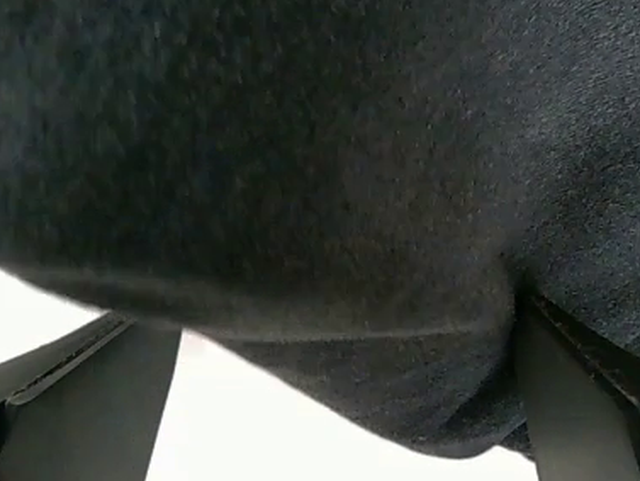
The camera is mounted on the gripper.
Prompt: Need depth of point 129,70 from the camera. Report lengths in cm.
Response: Relative to the camera, point 129,70 sits at a depth of 10.2 cm.

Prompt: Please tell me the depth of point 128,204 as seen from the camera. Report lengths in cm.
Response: From the lens, point 128,204 is about 11.1 cm away.

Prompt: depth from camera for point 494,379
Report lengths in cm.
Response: From the viewpoint of this photo, point 494,379 is 15.9 cm away.

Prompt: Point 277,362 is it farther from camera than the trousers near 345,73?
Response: Yep

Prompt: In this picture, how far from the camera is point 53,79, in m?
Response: From the viewpoint of this photo, point 53,79 is 0.101 m away.

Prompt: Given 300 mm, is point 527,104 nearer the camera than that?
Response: Yep

